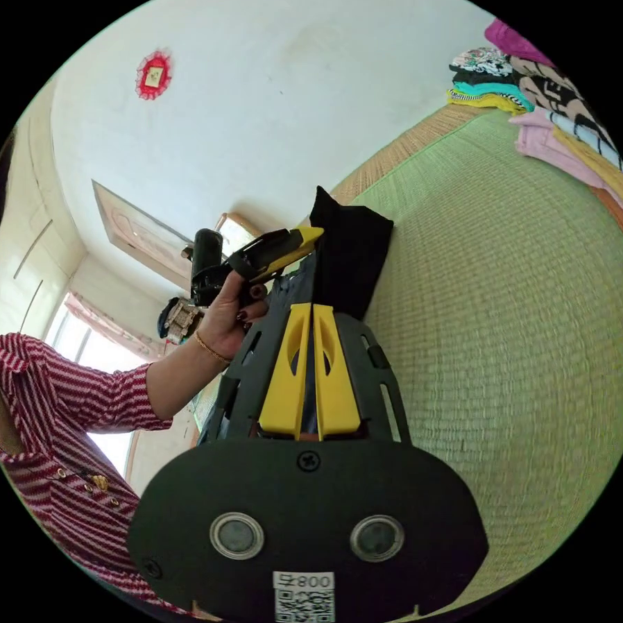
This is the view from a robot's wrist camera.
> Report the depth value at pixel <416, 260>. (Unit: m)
~0.246 m
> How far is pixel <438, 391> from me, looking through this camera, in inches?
~5.7 in
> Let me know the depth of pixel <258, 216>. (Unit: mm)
~1045 mm
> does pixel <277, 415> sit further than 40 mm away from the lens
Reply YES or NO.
YES
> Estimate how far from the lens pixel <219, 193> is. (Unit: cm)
~93.8 cm
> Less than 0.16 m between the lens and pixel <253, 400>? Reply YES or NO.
YES
